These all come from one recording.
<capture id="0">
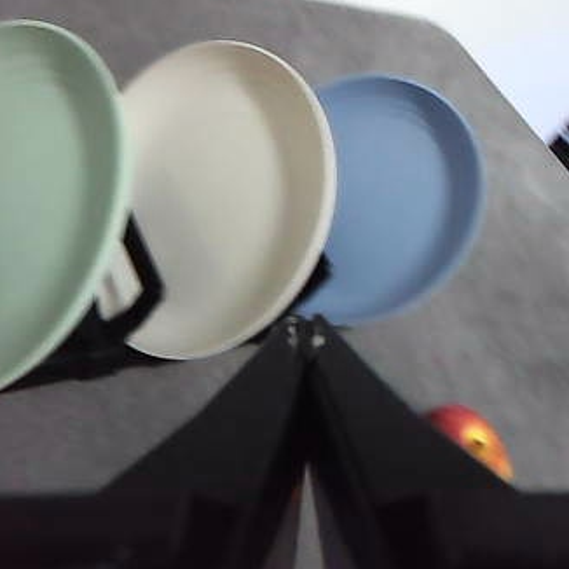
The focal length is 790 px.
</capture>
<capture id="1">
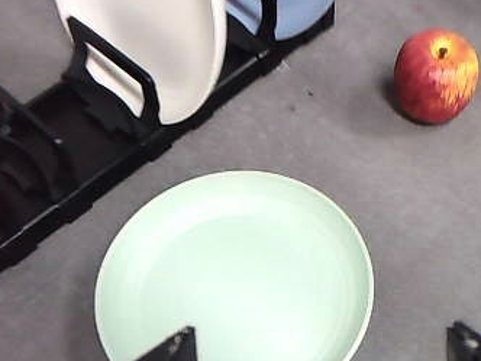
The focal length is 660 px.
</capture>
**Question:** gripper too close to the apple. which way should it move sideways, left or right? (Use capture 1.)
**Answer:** left

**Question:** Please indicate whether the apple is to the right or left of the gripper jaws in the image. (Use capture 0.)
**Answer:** right

